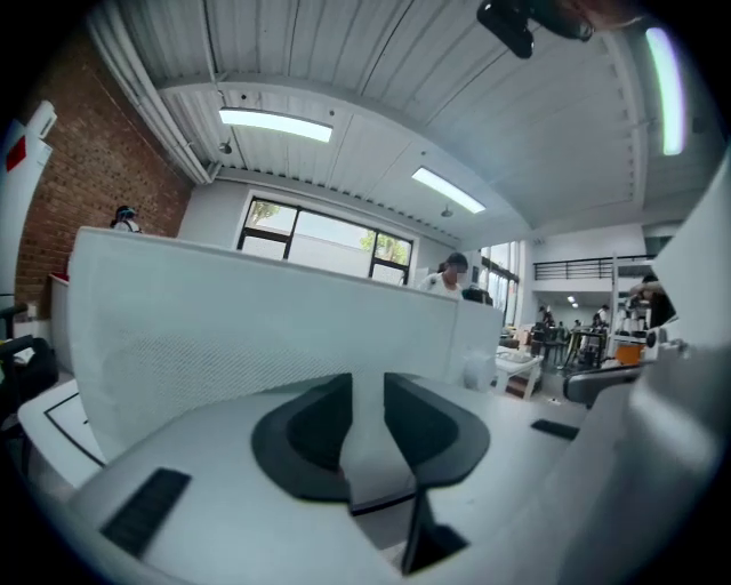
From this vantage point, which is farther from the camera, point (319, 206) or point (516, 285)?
point (516, 285)

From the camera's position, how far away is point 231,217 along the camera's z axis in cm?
222.4

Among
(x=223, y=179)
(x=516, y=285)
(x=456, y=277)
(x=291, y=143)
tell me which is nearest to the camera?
(x=456, y=277)

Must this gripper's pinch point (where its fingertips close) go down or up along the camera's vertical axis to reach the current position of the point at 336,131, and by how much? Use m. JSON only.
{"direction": "up", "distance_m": 1.827}

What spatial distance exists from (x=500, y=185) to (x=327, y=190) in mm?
2646

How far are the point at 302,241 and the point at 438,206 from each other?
2449mm

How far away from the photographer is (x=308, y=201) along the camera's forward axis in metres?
2.674

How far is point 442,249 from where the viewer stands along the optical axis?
12.134 feet

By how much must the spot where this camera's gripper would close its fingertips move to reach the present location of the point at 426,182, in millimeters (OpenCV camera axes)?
(661, -1279, 1584)

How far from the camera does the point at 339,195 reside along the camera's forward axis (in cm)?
274.9

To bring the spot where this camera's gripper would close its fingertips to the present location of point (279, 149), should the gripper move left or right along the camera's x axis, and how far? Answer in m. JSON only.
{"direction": "left", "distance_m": 1.175}

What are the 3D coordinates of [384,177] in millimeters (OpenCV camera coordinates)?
(250, -1643, 2224)

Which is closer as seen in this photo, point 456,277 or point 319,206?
point 456,277

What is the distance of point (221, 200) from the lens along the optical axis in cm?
212.3

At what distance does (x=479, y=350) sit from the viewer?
0.491ft

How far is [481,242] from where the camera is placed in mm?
3160

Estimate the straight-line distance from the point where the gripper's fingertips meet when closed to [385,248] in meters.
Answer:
3.502

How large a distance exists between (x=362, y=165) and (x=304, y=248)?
1.654m

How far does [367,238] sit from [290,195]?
160.1cm

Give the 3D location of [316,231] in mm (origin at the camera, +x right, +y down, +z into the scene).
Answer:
(-906, -1086, 2965)

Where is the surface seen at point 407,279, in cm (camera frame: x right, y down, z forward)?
(86.0, -25.4, 362.6)

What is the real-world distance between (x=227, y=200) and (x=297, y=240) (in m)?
1.381

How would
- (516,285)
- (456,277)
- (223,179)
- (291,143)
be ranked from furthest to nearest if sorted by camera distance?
1. (516,285)
2. (223,179)
3. (291,143)
4. (456,277)

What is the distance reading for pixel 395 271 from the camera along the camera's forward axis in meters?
3.578

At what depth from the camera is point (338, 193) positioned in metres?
2.738

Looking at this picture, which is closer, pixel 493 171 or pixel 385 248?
pixel 493 171

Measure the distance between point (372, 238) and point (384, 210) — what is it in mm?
582
